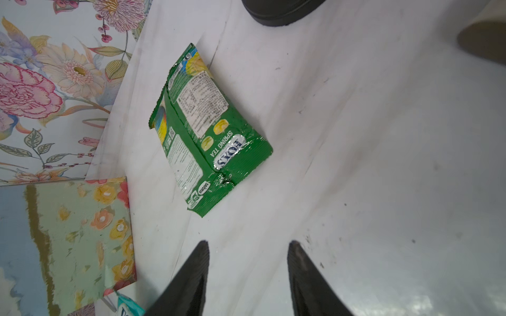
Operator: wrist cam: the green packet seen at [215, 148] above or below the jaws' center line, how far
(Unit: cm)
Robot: 0.8 cm up
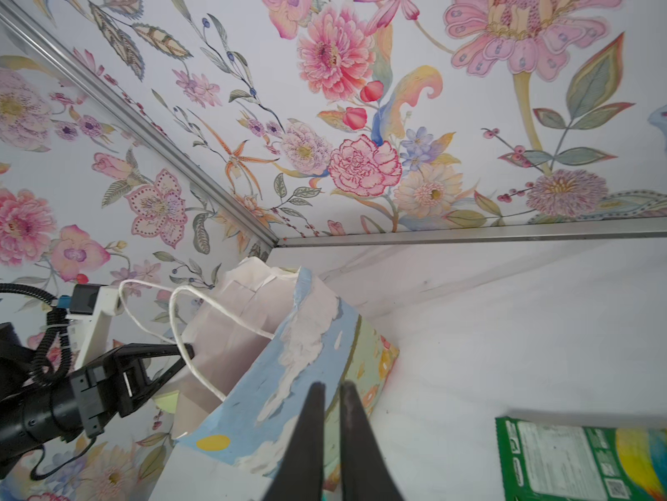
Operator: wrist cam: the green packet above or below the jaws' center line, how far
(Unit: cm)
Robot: 20.8 cm down
